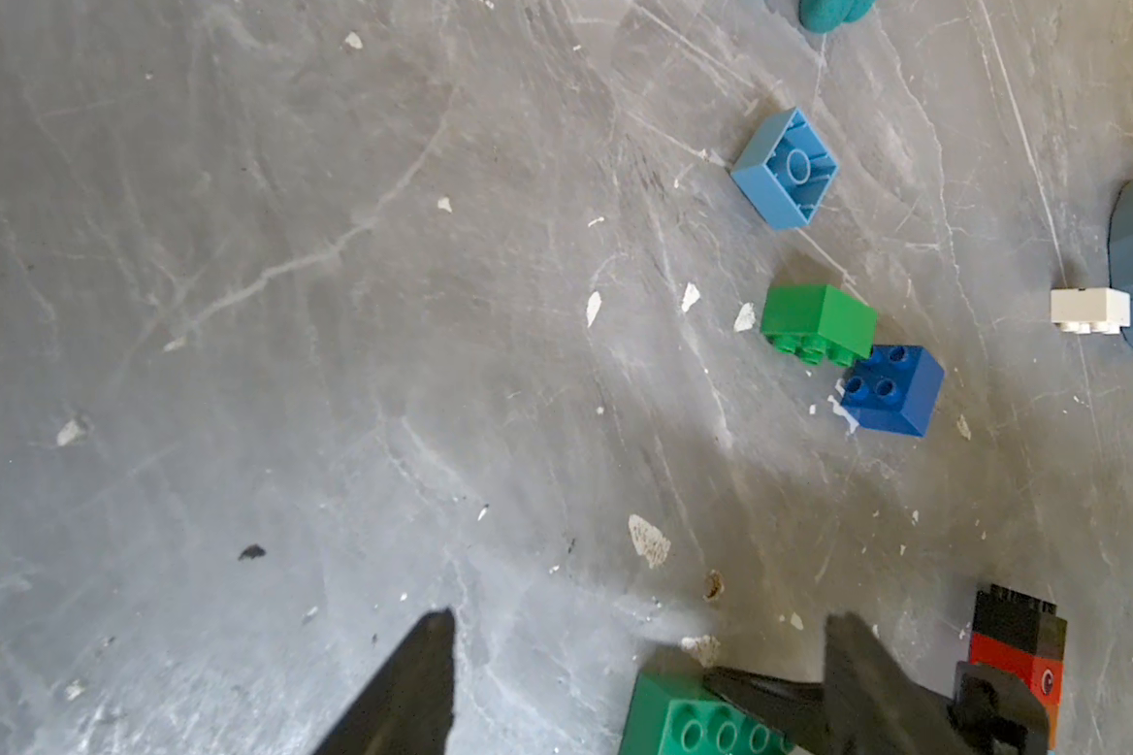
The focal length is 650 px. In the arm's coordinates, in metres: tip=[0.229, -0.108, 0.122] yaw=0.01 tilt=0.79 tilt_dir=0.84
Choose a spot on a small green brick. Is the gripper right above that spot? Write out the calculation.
Small green brick: pixel (816, 320)
Going straight down, the gripper lands at: (406, 498)
Error right in the picture ≈ 0.144 m
Error up in the picture ≈ 0.049 m
Picture right, in the arm's axes = (cos(yaw), sin(yaw)) = (cos(0.01), sin(0.01)) = (1.000, 0.010)
Picture up, in the arm's axes = (-sin(yaw), cos(yaw)) = (-0.010, 1.000)
Move = error right · picture right + error up · picture up = 0.144 · (1.000, 0.010) + 0.049 · (-0.010, 1.000) = (0.144, 0.050) m
New position = tip + move = (0.229, -0.108) + (0.144, 0.050) = (0.373, -0.058) m
Length of the move = √(0.144² + 0.050²) = 0.152 m
Lined up (within 0.02 m)? 0.152 ≥ 0.02, so no
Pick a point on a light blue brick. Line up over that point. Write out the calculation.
Light blue brick: pixel (786, 167)
Going straight down, the gripper lands at: (406, 498)
Error right in the picture ≈ 0.137 m
Error up in the picture ≈ 0.106 m
Picture right, in the arm's axes = (cos(yaw), sin(yaw)) = (cos(0.01), sin(0.01)) = (1.000, 0.010)
Picture up, in the arm's axes = (-sin(yaw), cos(yaw)) = (-0.010, 1.000)
Move = error right · picture right + error up · picture up = 0.137 · (1.000, 0.010) + 0.106 · (-0.010, 1.000) = (0.136, 0.107) m
New position = tip + move = (0.229, -0.108) + (0.136, 0.107) = (0.365, -0.001) m
Length of the move = √(0.136² + 0.107²) = 0.173 m
Lined up already (within 0.02 m)? 0.173 ≥ 0.02, so no
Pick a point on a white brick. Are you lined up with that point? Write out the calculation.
White brick: pixel (1088, 308)
Going straight down, the gripper lands at: (406, 498)
Error right in the picture ≈ 0.397 m
Error up in the picture ≈ 0.060 m
Picture right, in the arm's axes = (cos(yaw), sin(yaw)) = (cos(0.01), sin(0.01)) = (1.000, 0.010)
Picture up, in the arm's axes = (-sin(yaw), cos(yaw)) = (-0.010, 1.000)
Move = error right · picture right + error up · picture up = 0.397 · (1.000, 0.010) + 0.060 · (-0.010, 1.000) = (0.396, 0.064) m
New position = tip + move = (0.229, -0.108) + (0.396, 0.064) = (0.625, -0.044) m
Length of the move = √(0.396² + 0.064²) = 0.401 m
Lined up (within 0.02 m)? 0.401 ≥ 0.02, so no
